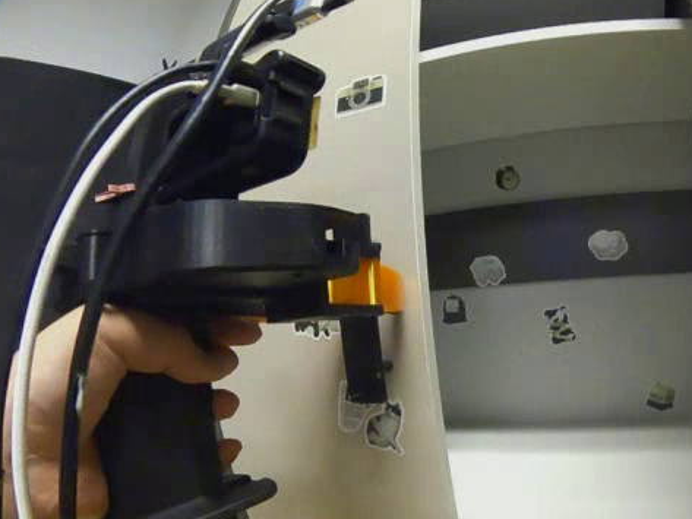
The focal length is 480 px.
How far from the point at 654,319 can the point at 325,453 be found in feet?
1.36

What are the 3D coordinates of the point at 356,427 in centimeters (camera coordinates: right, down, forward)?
(0.3, 14.9, 35.1)

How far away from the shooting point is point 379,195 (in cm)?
34.0

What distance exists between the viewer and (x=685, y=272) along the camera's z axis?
0.45m

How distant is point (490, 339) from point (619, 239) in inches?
8.88

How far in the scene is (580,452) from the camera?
1.325 feet

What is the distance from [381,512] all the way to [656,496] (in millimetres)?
236

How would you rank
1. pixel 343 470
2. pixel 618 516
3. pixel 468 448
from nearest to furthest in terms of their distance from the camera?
pixel 618 516 < pixel 343 470 < pixel 468 448

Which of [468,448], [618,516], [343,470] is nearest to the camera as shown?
[618,516]

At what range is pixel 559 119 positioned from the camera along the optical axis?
523 millimetres

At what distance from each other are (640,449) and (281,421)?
365 millimetres

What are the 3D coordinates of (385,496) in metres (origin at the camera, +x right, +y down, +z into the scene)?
(0.020, 0.214, 0.335)

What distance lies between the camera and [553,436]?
0.47 metres

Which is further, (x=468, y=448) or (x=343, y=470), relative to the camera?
(x=468, y=448)

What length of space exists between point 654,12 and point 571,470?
0.67m

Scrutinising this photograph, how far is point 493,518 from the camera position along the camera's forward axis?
30.2 cm

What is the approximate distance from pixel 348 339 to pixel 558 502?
0.753 feet

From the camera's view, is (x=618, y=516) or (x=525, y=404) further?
(x=525, y=404)

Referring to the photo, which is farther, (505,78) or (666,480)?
(505,78)

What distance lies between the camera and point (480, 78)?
0.43 m

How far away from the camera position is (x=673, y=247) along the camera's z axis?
0.46 metres

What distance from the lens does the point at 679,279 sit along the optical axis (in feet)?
1.47

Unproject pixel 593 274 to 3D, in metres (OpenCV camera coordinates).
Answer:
(0.298, 0.013, 0.512)
